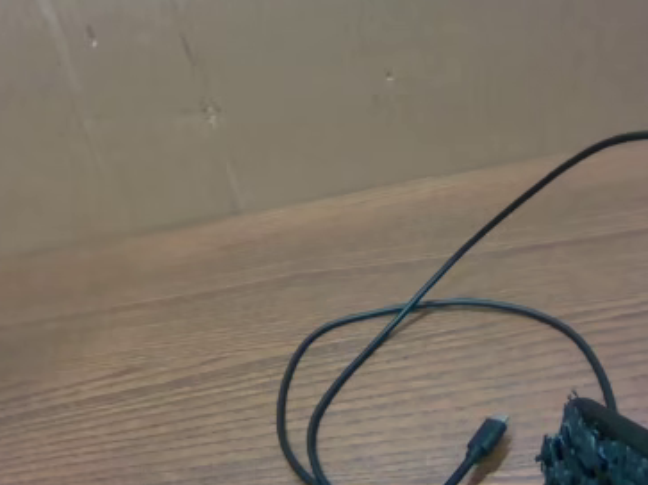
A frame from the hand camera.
Along the camera's viewing axis, pixel [266, 102] is 60.4 cm out.
Of the two, pixel [222, 57] and pixel [641, 402], the one nearest the camera is pixel [641, 402].
Checking pixel [438, 91] against pixel [243, 434], the farther from the camera turns out to be pixel [438, 91].
From the camera's viewpoint, the closer of pixel [202, 168] and pixel [466, 4] is pixel [466, 4].
The actual distance between pixel [243, 434] and pixel [266, 102] is close to 36.2 cm.
